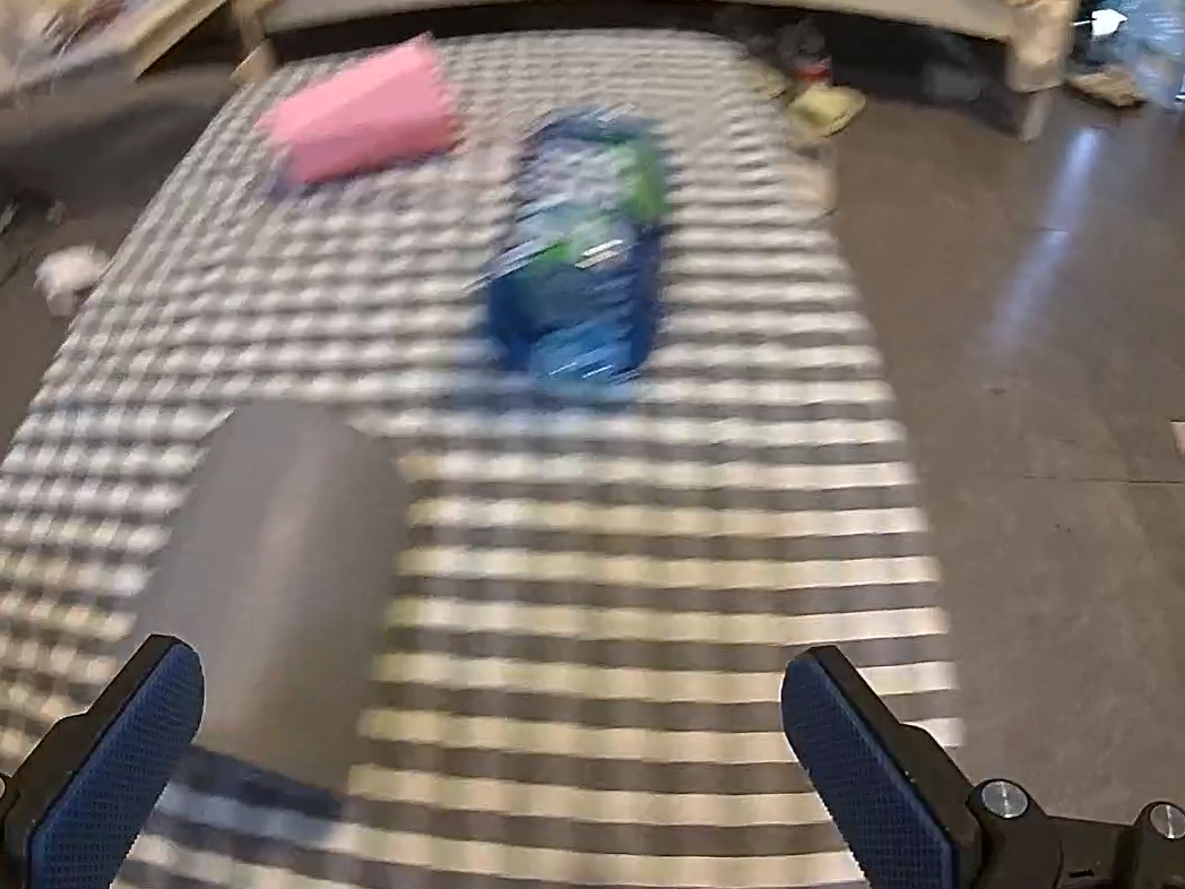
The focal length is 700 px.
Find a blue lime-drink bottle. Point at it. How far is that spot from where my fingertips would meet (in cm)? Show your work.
Where the fingertips would meet: pixel (501, 636), depth ≈ 12.9 cm
Blue lime-drink bottle: pixel (574, 273), depth ≈ 21.7 cm
Ahead = object depth - fingertip depth = 21.7 - 12.9 = 8.8 cm
Right of the fingertips ≈ 2.4 cm
Down from the fingertips ≈ -9.1 cm
Straight-line distance = √(ahead² + right² + down²) = √(8.8² + 2.4² + (-9.1)²) = 12.9 cm
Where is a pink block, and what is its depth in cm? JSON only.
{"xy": [386, 109], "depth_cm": 34.5}
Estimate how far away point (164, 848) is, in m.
0.18
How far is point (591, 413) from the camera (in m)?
0.26
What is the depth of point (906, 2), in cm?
104.0
